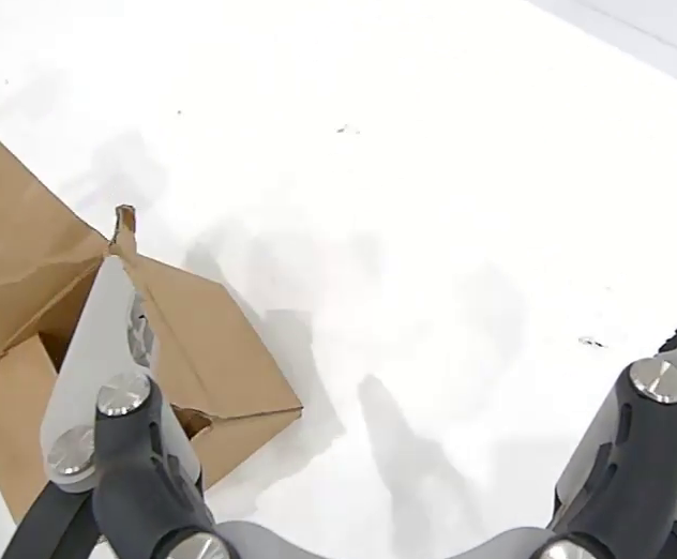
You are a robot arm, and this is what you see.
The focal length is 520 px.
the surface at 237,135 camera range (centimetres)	31.5
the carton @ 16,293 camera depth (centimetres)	19.8
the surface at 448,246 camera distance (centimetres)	26.1
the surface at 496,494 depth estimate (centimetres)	22.6
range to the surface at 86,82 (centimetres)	36.1
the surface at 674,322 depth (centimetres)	22.1
